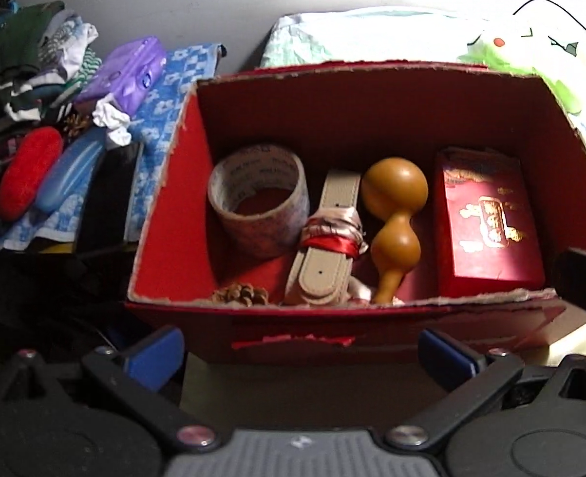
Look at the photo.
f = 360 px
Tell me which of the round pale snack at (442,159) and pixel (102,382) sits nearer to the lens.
round pale snack not found
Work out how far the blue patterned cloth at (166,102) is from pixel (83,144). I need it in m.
0.139
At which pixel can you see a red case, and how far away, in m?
(30,171), 0.398 m
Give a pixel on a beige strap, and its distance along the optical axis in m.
(324,238), 0.279 m
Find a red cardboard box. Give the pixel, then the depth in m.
(390,111), 0.278 m
